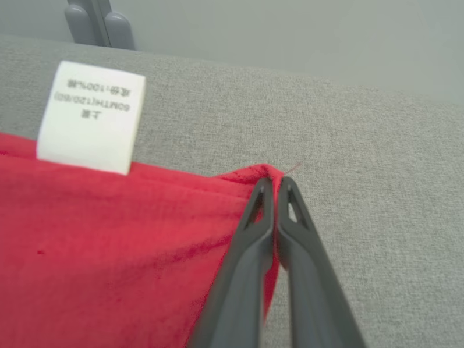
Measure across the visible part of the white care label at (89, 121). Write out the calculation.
Real size ≈ 3.6 cm
Opposite edges: (81, 166), (100, 66)
Size in pixels = sqrt((100 - 81)^2 + (166 - 66)^2) = 102 px
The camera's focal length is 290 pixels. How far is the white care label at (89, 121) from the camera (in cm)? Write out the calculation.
Distance = focal length * real size / size in pixels = 290 * 3.6 / 102 = 10.2 cm
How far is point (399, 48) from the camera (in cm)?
52.4
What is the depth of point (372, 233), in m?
0.17
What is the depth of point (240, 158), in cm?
18.6
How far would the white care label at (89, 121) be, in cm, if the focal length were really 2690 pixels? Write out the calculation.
Distance = focal length * real size / size in pixels = 2690 * 3.6 / 102 = 94.9 cm
